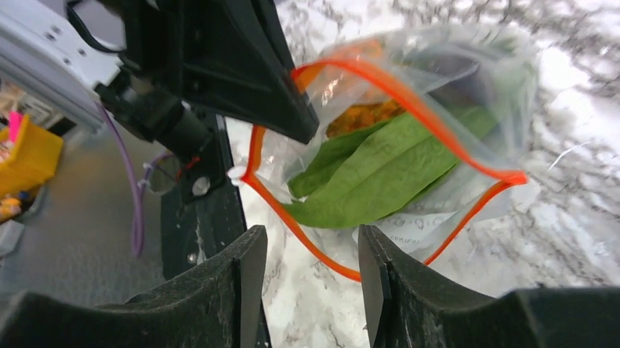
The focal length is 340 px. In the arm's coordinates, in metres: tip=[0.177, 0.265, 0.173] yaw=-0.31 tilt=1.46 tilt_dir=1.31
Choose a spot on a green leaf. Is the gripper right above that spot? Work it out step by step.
Green leaf: pixel (400, 159)
Spot straight below the gripper: (401, 310)
Gap right in the picture ≈ 0.027 m
Gap up in the picture ≈ 0.107 m
Picture right, in the arm's axes = (cos(yaw), sin(yaw)) = (cos(-0.31), sin(-0.31)) = (0.952, -0.305)
Picture up, in the arm's axes = (-sin(yaw), cos(yaw)) = (0.305, 0.952)
Move = gap right × picture right + gap up × picture up = 0.027 × (0.952, -0.305) + 0.107 × (0.305, 0.952) = (0.058, 0.094) m
Target = tip + move = (0.177, 0.265) + (0.058, 0.094) = (0.235, 0.359) m
Length of the move = √(0.058² + 0.094²) = 0.110 m
Lined up (within 0.02 m)? 0.110 ≥ 0.02, so no
